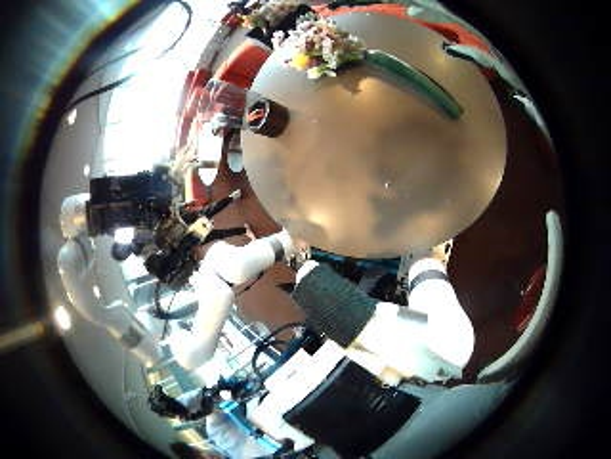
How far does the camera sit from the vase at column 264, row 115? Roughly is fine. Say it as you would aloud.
thirty-seven centimetres
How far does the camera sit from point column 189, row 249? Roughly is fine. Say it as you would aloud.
twenty centimetres
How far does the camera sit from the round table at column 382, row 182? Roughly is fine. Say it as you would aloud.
twenty-nine centimetres
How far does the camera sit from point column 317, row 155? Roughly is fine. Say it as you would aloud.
thirty-seven centimetres
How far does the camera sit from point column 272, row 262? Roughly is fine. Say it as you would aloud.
forty-four centimetres
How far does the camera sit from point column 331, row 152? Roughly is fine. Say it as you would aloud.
thirty-five centimetres
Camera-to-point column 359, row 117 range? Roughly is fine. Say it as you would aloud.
twenty-eight centimetres
